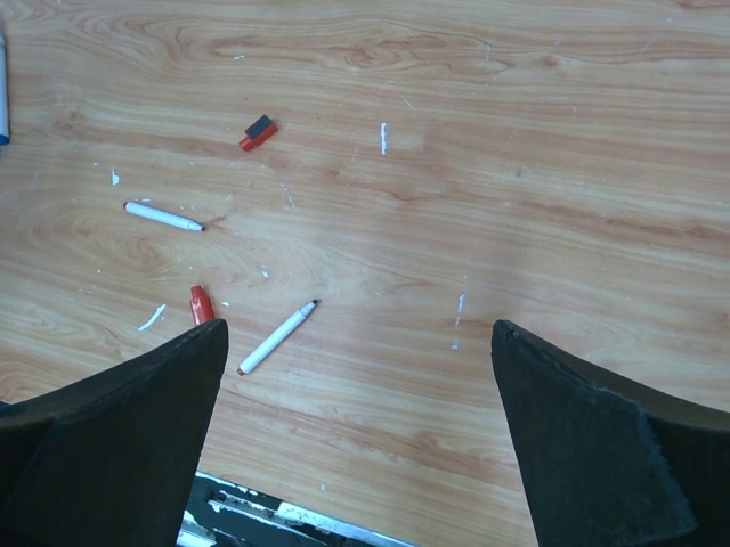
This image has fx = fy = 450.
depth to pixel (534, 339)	12.3 centimetres
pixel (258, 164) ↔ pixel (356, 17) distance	14.8 centimetres
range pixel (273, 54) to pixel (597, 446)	39.2 centimetres
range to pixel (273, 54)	38.3 centimetres
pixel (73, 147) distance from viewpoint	42.3 centimetres
